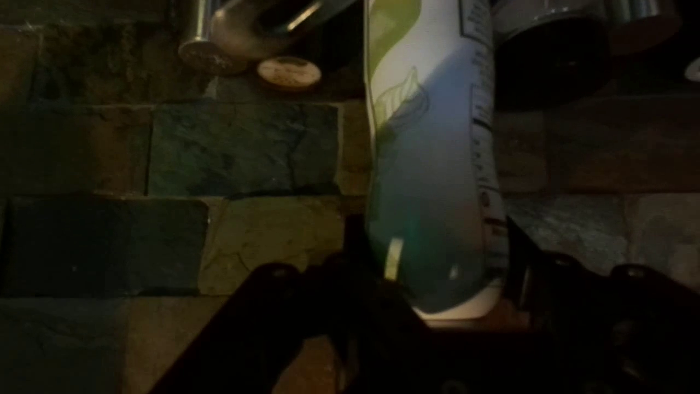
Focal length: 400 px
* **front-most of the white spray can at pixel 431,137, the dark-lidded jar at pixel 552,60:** The white spray can
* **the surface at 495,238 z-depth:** 12.9 cm
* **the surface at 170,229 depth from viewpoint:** 19.6 cm
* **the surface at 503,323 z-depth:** 18.0 cm
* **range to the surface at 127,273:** 19.3 cm
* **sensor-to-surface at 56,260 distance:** 19.5 cm
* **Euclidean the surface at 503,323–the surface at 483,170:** 8.3 cm
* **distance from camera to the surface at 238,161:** 20.1 cm
